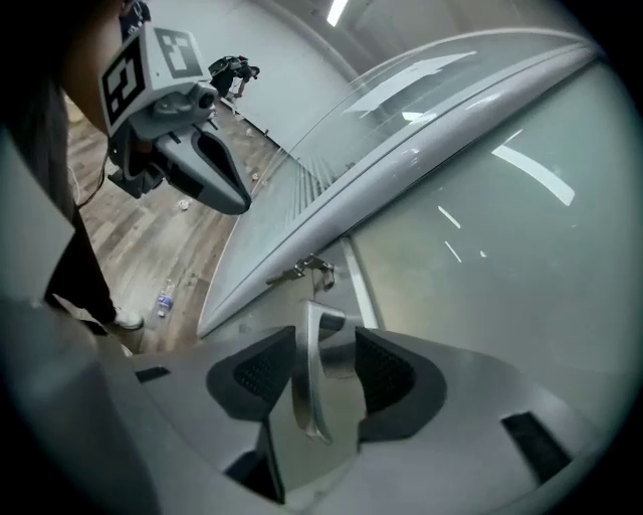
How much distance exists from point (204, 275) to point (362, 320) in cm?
107.0

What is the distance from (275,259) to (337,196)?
0.165 m

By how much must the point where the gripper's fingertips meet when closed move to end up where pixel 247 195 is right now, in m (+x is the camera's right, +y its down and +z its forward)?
(-0.075, -0.119, 0.047)

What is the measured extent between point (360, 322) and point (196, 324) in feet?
3.317

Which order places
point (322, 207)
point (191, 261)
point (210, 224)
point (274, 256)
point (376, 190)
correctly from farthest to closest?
1. point (210, 224)
2. point (191, 261)
3. point (274, 256)
4. point (322, 207)
5. point (376, 190)

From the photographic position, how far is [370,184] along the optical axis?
0.188m

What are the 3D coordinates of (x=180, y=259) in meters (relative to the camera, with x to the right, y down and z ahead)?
(-0.913, 0.029, 0.769)

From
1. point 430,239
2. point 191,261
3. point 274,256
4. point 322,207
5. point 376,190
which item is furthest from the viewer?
point 191,261

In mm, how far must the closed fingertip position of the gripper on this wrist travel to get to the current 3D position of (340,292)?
93

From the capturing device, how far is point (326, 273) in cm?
22.1

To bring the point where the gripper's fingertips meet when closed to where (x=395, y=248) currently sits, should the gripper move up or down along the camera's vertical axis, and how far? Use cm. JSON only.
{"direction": "up", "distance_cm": 6.0}

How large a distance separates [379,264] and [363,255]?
1.15 inches

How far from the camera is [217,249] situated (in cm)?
97.9

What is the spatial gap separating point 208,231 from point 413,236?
1271 mm

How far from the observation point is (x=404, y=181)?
181 mm

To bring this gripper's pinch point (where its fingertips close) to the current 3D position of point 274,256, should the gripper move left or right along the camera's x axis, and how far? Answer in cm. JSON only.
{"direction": "left", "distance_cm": 8.4}

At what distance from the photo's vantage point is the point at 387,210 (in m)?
0.210

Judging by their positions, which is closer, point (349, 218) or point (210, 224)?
point (349, 218)

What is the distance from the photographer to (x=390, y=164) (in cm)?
17.1

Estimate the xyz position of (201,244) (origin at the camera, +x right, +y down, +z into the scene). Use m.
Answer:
(-0.848, -0.068, 0.907)

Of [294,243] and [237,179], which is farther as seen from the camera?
[294,243]

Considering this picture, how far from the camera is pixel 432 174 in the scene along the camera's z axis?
0.571 ft

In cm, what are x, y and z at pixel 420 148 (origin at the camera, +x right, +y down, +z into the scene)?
(13.0, -13.9, 15.1)

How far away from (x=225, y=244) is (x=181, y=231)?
339mm

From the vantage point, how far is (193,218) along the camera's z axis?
0.925 meters

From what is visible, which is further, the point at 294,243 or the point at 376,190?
the point at 294,243

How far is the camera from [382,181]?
0.183 meters
